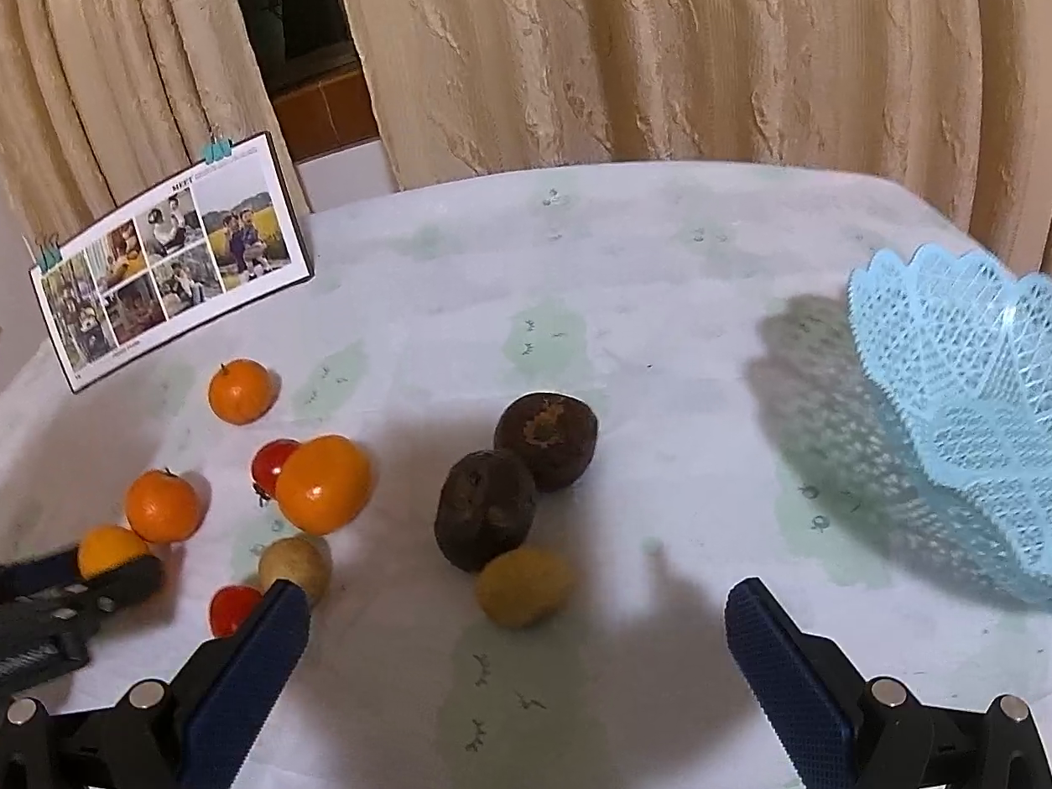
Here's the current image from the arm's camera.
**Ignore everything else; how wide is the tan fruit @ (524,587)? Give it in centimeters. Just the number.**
3.1

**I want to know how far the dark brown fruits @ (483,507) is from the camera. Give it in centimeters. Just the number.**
16.5

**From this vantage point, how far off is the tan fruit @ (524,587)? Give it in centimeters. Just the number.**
15.0

